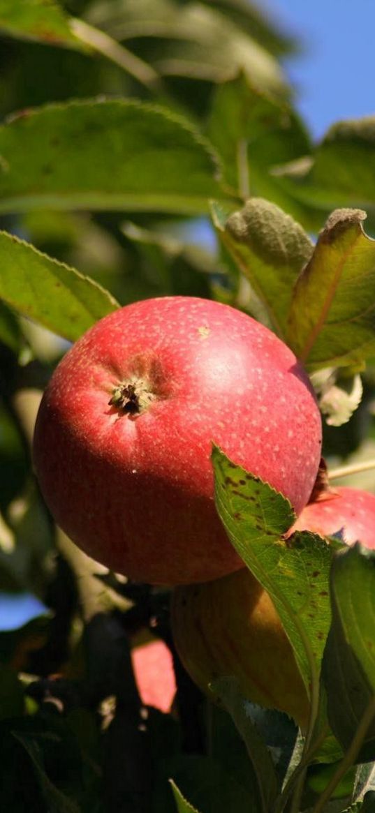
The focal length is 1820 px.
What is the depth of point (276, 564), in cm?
41.3
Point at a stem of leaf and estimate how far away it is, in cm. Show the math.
Position in the image: (242, 169)
Edge pixels: (241, 138), (244, 200)
Span in pixels = √((244 - 241)² + (200 - 138)²) = 62 px
Physical span ≈ 2.1 cm
Distance from the camera = focal length · physical span / span in pixels = 1820 · 2.1 / 62 = 61.6 cm
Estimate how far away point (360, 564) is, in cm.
38.5
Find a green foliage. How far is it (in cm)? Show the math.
Position in the image: (278, 560)
Edge pixels: (215, 448), (315, 711)
Span in pixels = √((315 - 215)² + (711 - 448)²) = 281 px
Physical span ≈ 6.4 cm
Distance from the camera = focal length · physical span / span in pixels = 1820 · 6.4 / 281 = 41.5 cm
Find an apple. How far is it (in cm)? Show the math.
Position in the image: (167, 433)
Edge pixels: (72, 538), (267, 331)
Span in pixels = √((267 - 72)² + (538 - 331)²) = 284 px
Physical span ≈ 6.9 cm
Distance from the camera = focal length · physical span / span in pixels = 1820 · 6.9 / 284 = 44.2 cm
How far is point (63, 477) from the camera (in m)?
0.44
